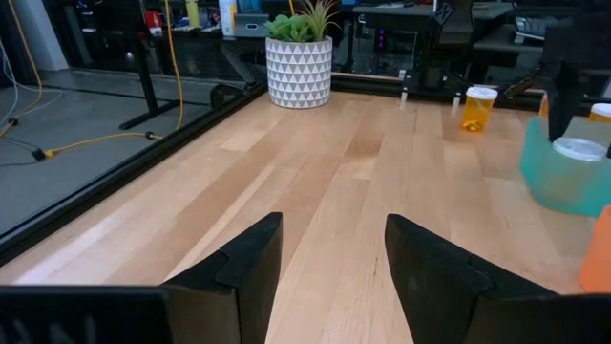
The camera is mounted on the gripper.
Tell me the sideways offset of the white cap @ (578, 148) relative to the end effector. (Unit: millimetres)
Right by 271 mm
how far ahead along the gripper direction is the white cap @ (578, 148)
(Unit: millimetres)
215 mm
